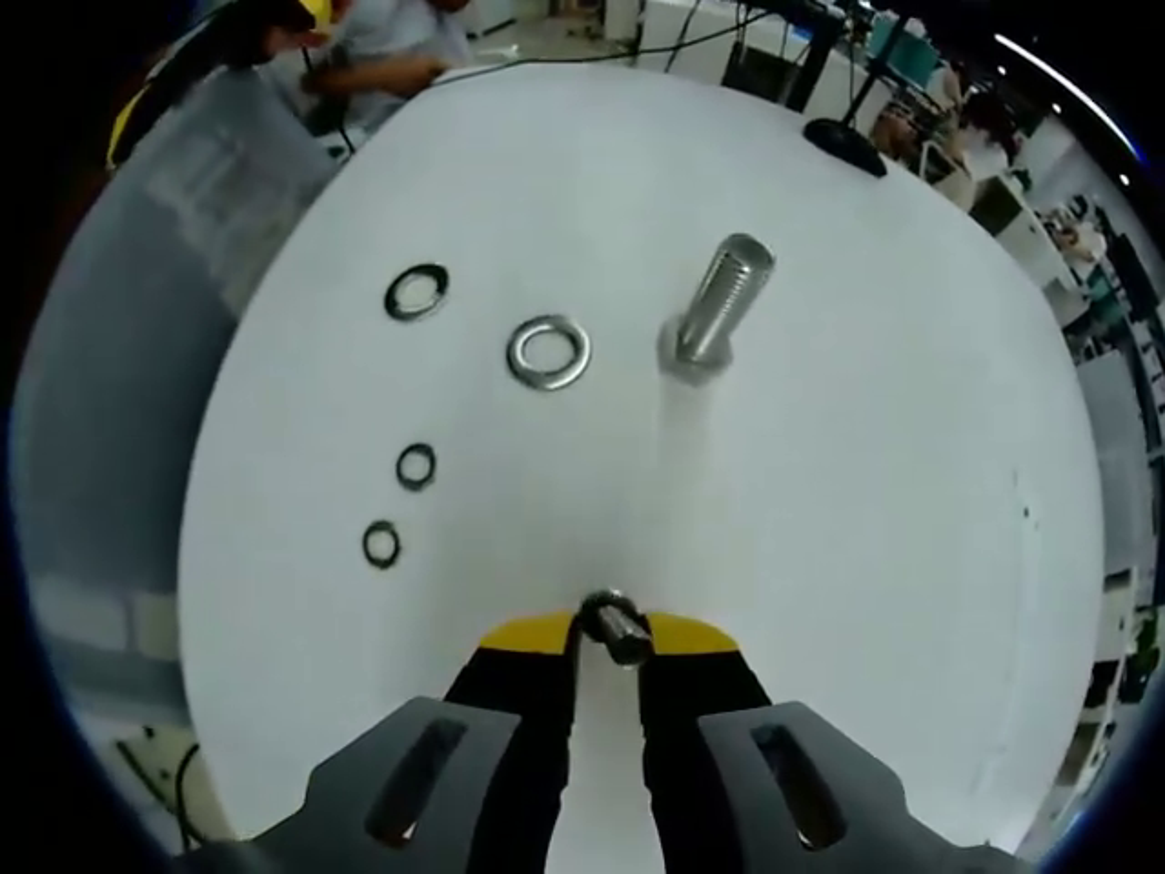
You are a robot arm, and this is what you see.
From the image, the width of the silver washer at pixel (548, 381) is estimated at 3.5 cm.
